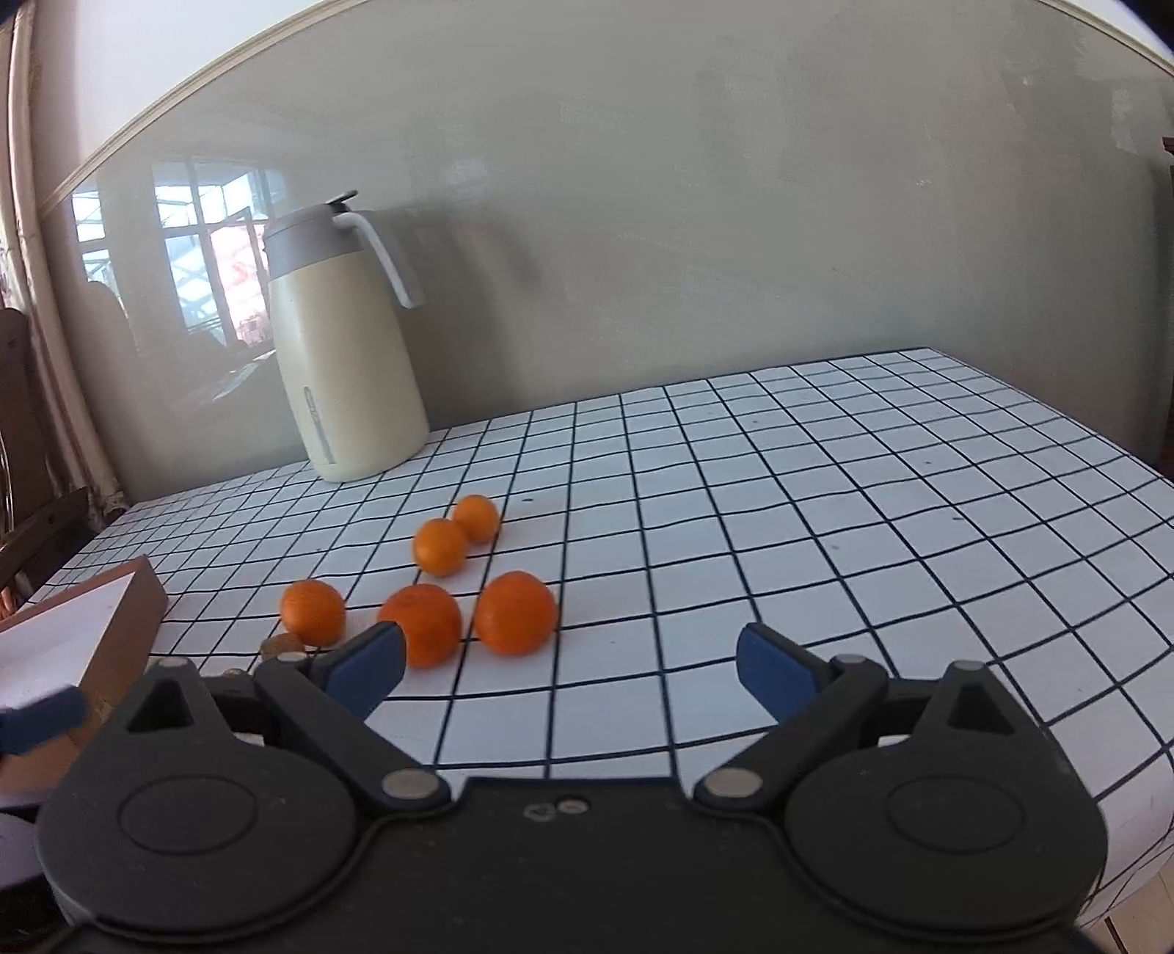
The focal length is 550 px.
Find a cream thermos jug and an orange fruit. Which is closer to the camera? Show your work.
Cream thermos jug: pixel (344, 362), depth ≈ 47.0 cm
Orange fruit: pixel (425, 610), depth ≈ 24.7 cm
Compare the depths: 24.7 < 47.0
Answer: orange fruit
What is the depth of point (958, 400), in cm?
39.5
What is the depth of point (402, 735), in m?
0.217
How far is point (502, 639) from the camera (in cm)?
24.3
